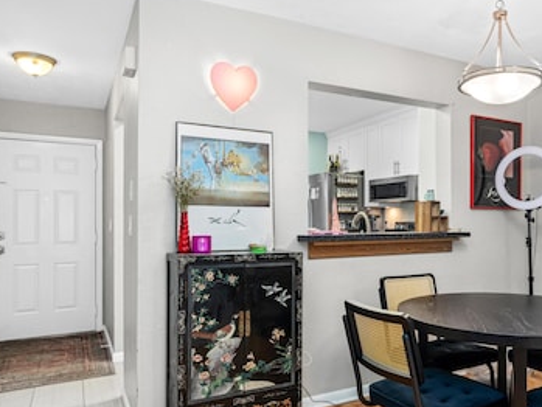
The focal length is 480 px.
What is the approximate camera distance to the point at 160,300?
2.77 metres

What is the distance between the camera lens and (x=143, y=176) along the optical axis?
9.13ft

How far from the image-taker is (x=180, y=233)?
2680 mm

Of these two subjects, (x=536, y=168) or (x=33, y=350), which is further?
(x=33, y=350)

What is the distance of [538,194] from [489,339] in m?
2.72

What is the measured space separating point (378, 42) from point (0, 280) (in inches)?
171

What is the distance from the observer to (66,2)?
10.1 ft

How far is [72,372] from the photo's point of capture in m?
4.14

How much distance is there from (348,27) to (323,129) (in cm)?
347

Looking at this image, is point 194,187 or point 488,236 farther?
point 488,236

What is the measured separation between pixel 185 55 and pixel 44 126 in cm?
316

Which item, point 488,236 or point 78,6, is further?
point 488,236

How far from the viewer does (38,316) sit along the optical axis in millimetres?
5373

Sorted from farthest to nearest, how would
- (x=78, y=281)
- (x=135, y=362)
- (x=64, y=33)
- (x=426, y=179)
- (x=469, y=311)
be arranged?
(x=78, y=281), (x=426, y=179), (x=64, y=33), (x=135, y=362), (x=469, y=311)

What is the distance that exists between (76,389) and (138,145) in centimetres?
205

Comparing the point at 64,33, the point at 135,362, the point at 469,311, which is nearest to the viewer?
the point at 469,311

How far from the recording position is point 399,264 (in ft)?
11.2

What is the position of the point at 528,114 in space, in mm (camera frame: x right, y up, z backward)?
(2283, 796, -3987)

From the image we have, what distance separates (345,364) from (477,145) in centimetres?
205

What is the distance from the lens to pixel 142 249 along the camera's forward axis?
9.02 ft

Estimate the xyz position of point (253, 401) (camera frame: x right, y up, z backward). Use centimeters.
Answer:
(-8, -107, -257)

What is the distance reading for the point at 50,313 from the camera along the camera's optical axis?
540 cm

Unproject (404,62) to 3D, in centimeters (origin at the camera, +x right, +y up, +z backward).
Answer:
(100, 104, -350)
